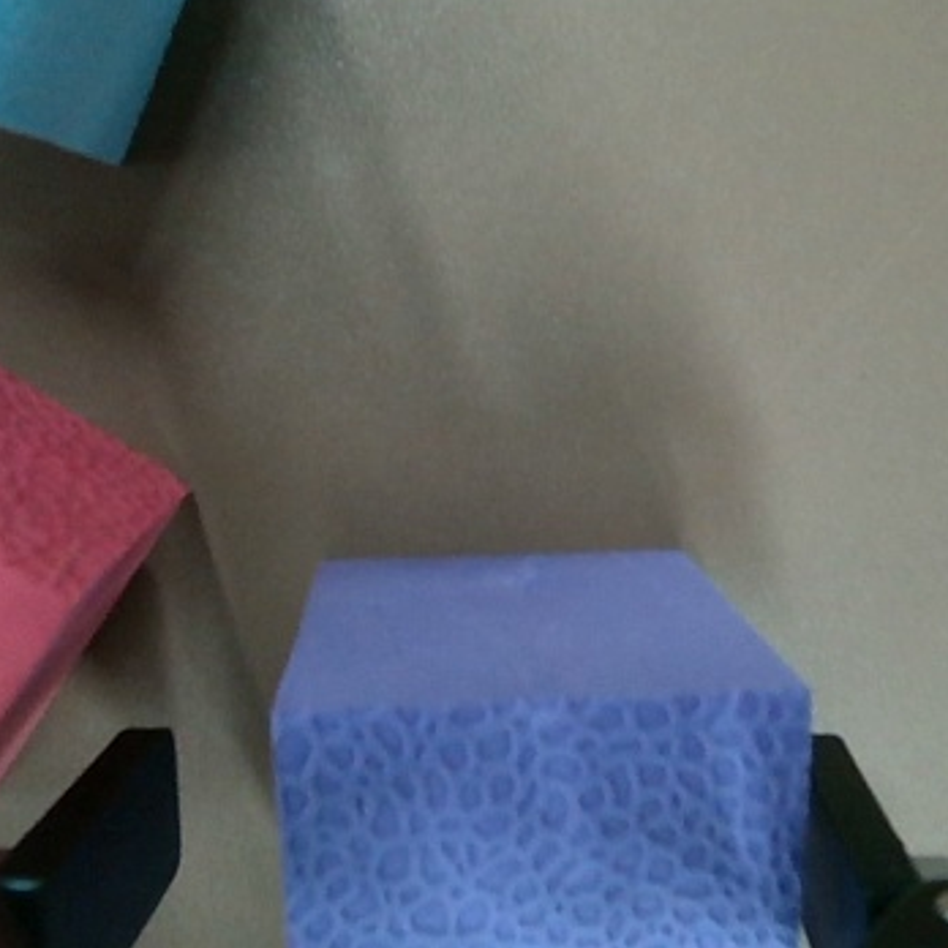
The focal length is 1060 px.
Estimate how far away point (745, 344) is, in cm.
17.5
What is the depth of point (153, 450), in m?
0.17
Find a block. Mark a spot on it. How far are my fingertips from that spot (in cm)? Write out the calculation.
Where the fingertips would meet: at (482, 794), depth ≈ 16.4 cm
Block: at (543, 758), depth ≈ 11.5 cm
Ahead = object depth − fingertip depth = 11.5 − 16.4 = -4.9 cm
Right of the fingertips ≈ 1.0 cm
Down from the fingertips ≈ -2.3 cm
Total distance = √(ahead² + right² + down²) = √((-4.9)² + 1.0² + (-2.3)²) = 5.5 cm
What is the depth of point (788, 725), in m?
0.12
